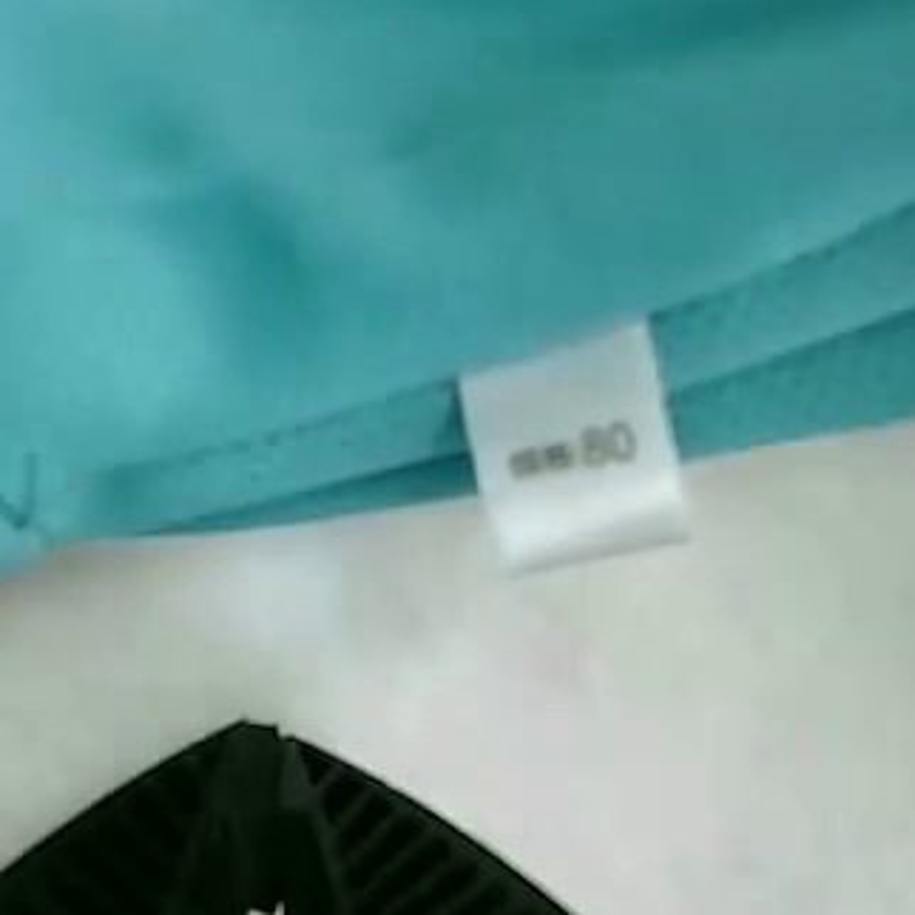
What's the grasp width for the small white label at (578, 467)?
1.6cm
For this image, determine the depth of the teal shirt at (66, 220).
10.8cm
